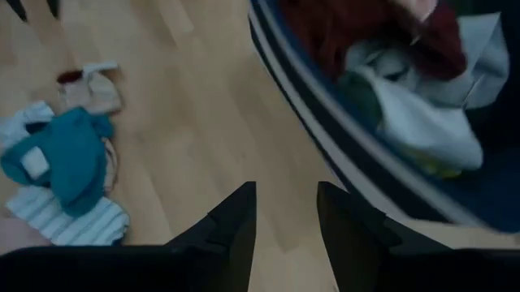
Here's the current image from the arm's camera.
| the grey garment seen at 470,92 lateral offset (centimetres; count right as positive) | 20 |
| the teal garment seen at 69,142 lateral offset (centimetres; use signs: + is right) | -29 |
| TCP to the teal garment seen at 69,142 along tool axis (centimetres) | 26 |
| TCP to the grey garment seen at 470,92 along tool axis (centimetres) | 17 |
